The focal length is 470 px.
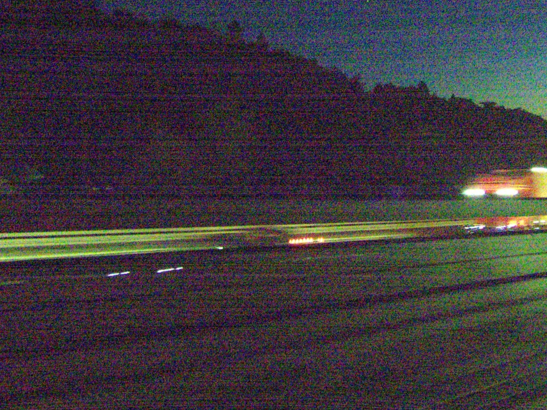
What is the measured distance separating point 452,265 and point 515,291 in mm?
976

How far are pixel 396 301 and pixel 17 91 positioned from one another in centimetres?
8397

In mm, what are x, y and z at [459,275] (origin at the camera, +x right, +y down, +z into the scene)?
(1504, 543, 4005)

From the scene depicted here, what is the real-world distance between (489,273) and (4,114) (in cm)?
4489

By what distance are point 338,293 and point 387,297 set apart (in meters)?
0.75

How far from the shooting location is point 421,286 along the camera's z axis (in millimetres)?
3725

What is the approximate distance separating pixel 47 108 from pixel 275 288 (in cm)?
8137

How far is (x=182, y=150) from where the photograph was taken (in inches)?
1910

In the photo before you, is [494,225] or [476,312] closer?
[476,312]

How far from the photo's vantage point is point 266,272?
111 inches

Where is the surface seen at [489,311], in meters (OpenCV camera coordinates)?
(1.82, 0.87, 4.22)

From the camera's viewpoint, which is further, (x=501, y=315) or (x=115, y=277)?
(x=501, y=315)

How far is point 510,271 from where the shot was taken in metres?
4.37

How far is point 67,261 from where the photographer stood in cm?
230

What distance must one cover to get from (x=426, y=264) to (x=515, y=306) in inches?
50.4

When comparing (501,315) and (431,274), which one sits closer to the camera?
(431,274)

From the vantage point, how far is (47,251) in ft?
7.36

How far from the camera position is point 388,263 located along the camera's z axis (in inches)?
137

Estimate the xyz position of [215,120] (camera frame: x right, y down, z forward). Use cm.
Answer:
(-716, -995, 5711)

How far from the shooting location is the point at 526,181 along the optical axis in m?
27.3

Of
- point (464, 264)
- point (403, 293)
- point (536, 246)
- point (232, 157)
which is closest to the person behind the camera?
point (403, 293)

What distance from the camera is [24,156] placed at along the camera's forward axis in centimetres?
6622

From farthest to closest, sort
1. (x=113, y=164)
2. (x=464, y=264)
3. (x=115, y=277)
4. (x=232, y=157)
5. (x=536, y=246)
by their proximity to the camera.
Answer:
(x=113, y=164)
(x=232, y=157)
(x=536, y=246)
(x=464, y=264)
(x=115, y=277)
